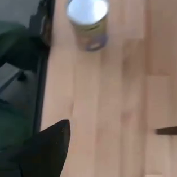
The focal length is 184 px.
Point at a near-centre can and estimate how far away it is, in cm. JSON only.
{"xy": [88, 12], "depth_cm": 28.7}
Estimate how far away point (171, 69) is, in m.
0.37
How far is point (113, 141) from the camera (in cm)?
34.0
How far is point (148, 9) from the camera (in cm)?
39.8
